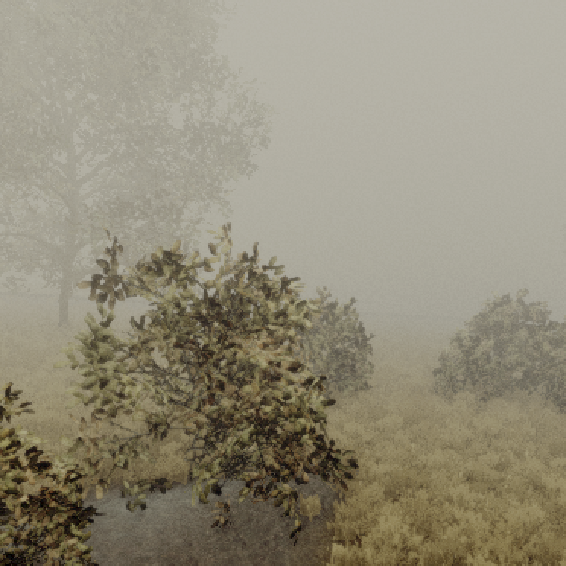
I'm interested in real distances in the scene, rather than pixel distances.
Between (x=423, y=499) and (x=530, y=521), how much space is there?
1539 millimetres

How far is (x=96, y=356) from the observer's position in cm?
583

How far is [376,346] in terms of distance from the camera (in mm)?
26073

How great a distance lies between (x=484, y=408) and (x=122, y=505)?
10.7 meters

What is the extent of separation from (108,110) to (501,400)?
15862 millimetres

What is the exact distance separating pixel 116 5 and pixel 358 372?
1396cm

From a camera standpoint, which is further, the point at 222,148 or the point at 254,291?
the point at 222,148

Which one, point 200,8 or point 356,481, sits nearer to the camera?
point 356,481

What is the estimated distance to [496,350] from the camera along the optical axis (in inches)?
670

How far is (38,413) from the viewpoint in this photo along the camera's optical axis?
872 centimetres

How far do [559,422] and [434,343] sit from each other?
18.4 metres

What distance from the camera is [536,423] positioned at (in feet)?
37.6

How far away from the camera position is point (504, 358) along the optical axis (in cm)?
1618

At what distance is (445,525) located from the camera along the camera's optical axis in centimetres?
570

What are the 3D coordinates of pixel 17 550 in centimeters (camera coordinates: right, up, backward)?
(-211, -214, -377)

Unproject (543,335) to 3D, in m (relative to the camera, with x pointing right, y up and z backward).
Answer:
(8.09, -1.67, -14.34)

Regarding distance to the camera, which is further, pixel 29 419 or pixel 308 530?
pixel 29 419

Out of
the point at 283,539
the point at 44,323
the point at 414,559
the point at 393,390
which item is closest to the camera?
the point at 414,559

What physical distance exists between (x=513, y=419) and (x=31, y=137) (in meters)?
17.0

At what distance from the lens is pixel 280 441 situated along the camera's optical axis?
6.05 meters

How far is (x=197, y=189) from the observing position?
20.8m

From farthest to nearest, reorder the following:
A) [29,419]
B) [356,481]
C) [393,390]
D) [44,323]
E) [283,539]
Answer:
[44,323], [393,390], [29,419], [356,481], [283,539]

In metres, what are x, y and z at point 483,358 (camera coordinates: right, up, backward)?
(6.22, -2.39, -14.42)
